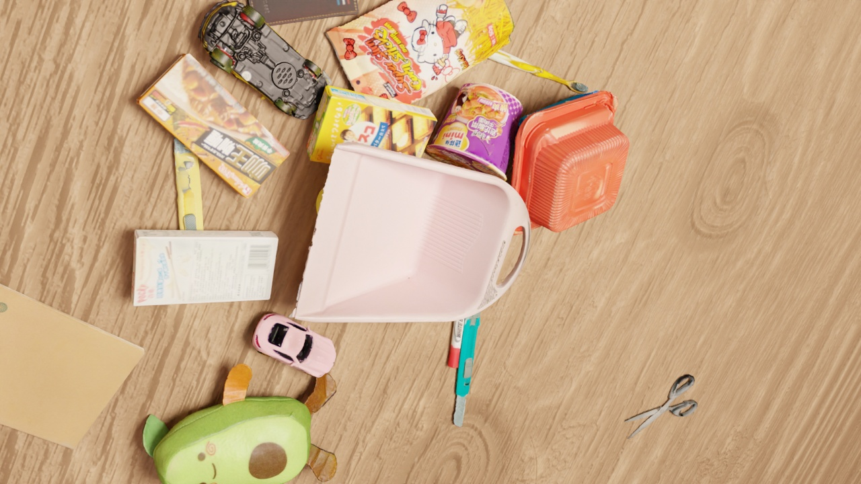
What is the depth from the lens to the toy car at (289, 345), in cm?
79.7
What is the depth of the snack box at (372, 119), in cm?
74.7
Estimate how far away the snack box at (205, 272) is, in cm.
71.9
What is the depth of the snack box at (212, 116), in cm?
68.4
